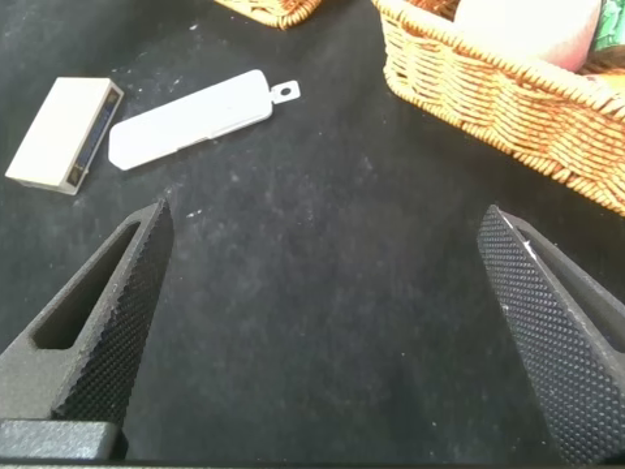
Please report the distance between the lens and the card box.
(1) 0.18m
(2) 0.09m
(3) 0.33m

(3)

How long is the card box?
(1) 0.22m
(2) 0.10m
(3) 0.32m
(4) 0.15m

(2)

